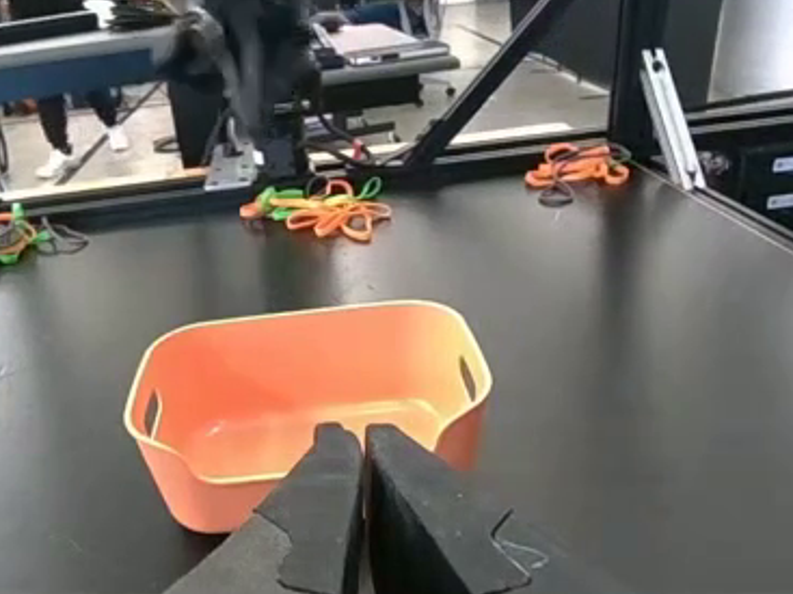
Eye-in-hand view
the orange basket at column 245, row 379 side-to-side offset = 1.5 in to the left
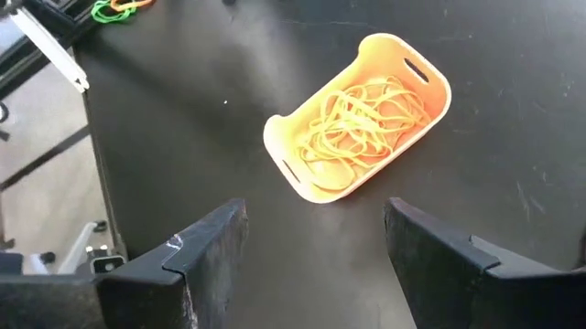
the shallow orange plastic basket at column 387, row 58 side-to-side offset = 3.4 in to the right
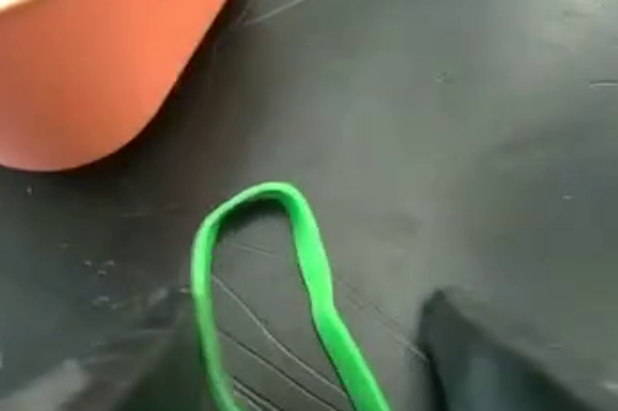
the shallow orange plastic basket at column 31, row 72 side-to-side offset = 1.6 in to the left
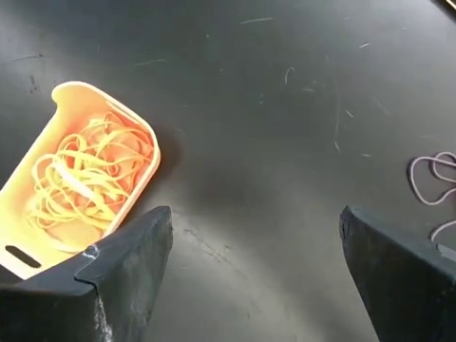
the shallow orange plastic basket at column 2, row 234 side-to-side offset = 8.2 in to the left
